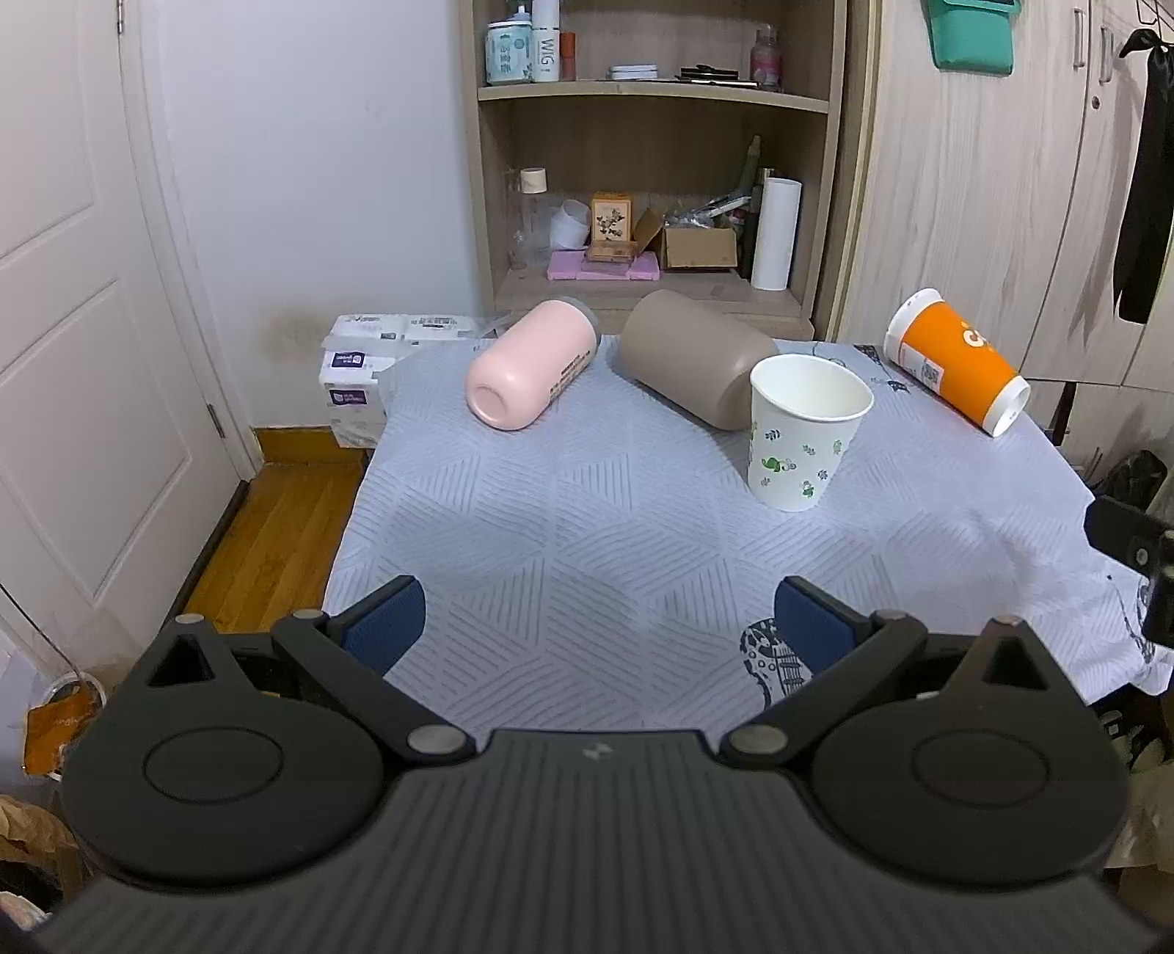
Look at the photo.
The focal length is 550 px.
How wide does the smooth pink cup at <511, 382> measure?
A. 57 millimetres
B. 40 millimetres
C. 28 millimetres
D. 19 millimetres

A

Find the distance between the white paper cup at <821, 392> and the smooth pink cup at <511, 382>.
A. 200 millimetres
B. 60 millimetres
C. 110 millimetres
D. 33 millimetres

A

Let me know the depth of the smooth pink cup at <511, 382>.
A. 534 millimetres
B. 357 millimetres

B

